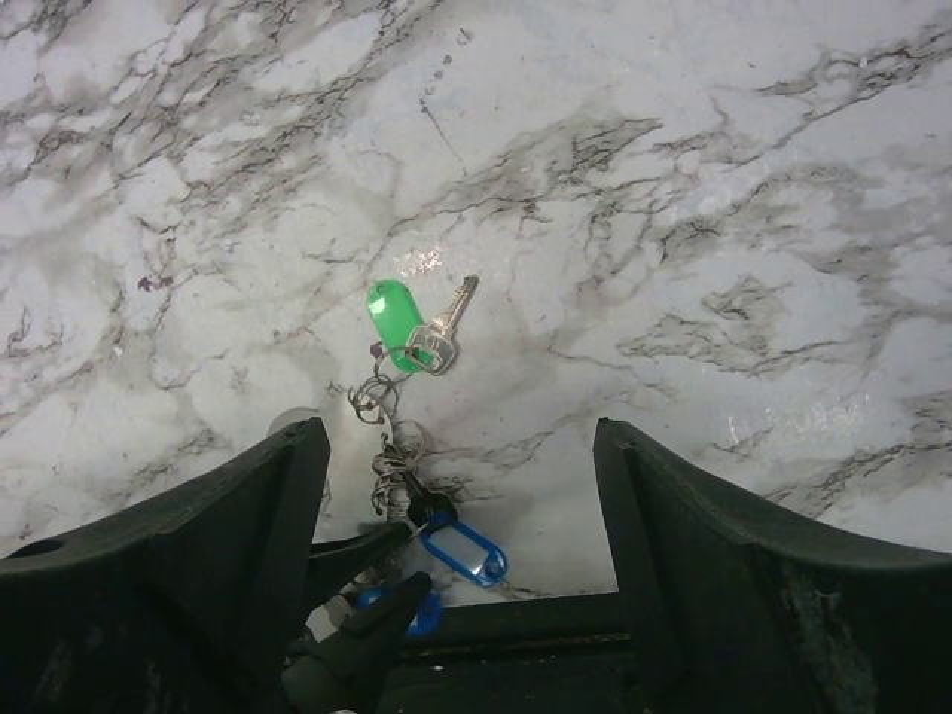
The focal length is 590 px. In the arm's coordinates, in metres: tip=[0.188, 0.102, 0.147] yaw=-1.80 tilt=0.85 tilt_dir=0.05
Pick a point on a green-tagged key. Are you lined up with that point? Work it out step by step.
Green-tagged key: at (391, 305)
Spot straight below the gripper: (554, 384)
Error right in the picture ≈ -0.080 m
Error up in the picture ≈ 0.039 m
Picture right, in the arm's axes = (cos(yaw), sin(yaw)) = (cos(-1.80), sin(-1.80)) = (-0.227, -0.974)
Picture up, in the arm's axes = (-sin(yaw), cos(yaw)) = (0.974, -0.227)
Move = error right × picture right + error up × picture up = -0.080 × (-0.227, -0.974) + 0.039 × (0.974, -0.227) = (0.056, 0.069) m
Target = tip + move = (0.188, 0.102) + (0.056, 0.069) = (0.244, 0.171) m
Length of the move = √(0.056² + 0.069²) = 0.089 m
Lined up (within 0.02 m)? 0.089 ≥ 0.02, so no
